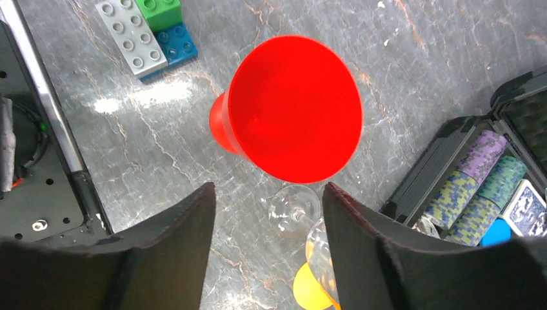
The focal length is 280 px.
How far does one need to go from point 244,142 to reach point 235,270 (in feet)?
0.742

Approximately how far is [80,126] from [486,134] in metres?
0.464

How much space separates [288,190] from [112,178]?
192mm

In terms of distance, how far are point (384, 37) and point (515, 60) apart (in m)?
0.243

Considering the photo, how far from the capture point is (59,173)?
26.0 centimetres

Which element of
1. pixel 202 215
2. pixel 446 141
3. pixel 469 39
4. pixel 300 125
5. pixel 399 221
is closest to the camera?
pixel 202 215

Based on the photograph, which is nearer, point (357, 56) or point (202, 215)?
point (202, 215)

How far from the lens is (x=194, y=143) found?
11.89 inches

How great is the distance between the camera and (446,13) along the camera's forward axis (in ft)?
1.257

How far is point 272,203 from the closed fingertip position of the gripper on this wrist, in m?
0.189

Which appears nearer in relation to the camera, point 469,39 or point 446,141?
point 446,141

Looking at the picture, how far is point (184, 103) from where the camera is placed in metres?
0.295

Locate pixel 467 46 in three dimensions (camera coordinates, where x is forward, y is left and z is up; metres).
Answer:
(0.399, -0.283, 0.159)

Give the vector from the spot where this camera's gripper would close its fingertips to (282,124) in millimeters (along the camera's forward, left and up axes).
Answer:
(29, -8, 37)

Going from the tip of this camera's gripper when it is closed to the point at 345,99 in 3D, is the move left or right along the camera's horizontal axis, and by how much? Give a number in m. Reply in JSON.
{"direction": "right", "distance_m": 0.048}

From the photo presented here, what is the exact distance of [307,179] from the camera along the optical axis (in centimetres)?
16.4

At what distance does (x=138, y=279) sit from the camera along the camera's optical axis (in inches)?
2.47

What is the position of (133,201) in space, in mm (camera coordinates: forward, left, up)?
(289, 145, -47)

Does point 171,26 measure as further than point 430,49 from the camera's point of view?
No

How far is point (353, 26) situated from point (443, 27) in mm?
145

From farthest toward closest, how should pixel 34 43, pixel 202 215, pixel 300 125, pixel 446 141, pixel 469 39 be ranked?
pixel 469 39
pixel 446 141
pixel 34 43
pixel 300 125
pixel 202 215

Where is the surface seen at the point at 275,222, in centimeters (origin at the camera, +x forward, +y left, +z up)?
(33.8, -0.4, -8.0)

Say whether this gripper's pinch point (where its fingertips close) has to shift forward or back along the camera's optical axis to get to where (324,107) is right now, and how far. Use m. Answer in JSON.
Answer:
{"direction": "forward", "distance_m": 0.034}

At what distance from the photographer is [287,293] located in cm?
35.1

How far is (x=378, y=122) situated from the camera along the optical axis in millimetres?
367

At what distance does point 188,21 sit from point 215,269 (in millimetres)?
274

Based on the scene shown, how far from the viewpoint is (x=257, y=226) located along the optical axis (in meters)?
0.331
